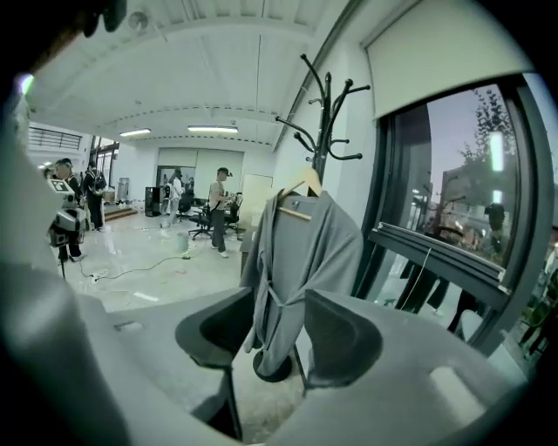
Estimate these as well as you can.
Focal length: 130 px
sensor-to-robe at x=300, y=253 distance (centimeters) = 39
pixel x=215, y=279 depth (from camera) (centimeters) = 157
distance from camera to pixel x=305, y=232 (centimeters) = 38
